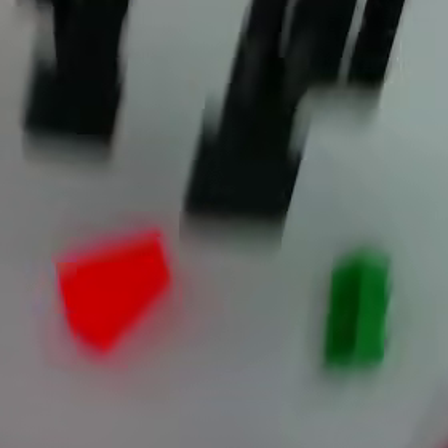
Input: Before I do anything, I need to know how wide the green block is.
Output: 1.6cm, roughly.
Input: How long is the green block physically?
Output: Roughly 3.2cm at its longest.
